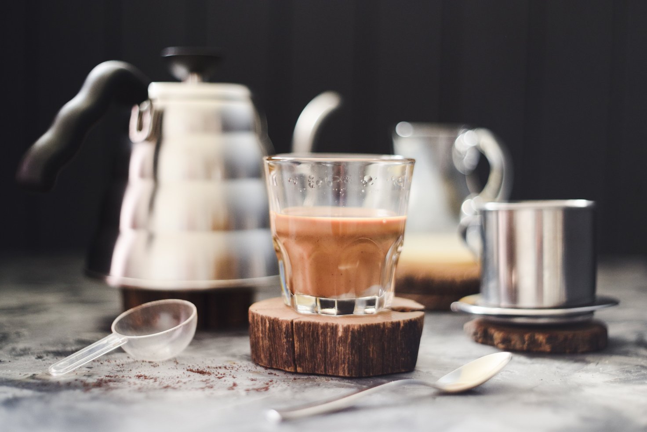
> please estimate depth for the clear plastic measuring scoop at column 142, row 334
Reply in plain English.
About 23 inches.
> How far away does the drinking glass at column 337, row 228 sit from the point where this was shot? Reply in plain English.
Close to 22 inches.
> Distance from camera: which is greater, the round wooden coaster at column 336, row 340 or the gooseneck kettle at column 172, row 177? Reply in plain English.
Probably the gooseneck kettle.
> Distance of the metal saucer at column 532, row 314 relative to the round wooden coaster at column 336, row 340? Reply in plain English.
It comes to 5 inches.
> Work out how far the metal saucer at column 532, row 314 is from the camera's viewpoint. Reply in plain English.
23 inches, roughly.
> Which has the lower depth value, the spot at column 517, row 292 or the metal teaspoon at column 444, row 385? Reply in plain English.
The metal teaspoon at column 444, row 385 is closer.
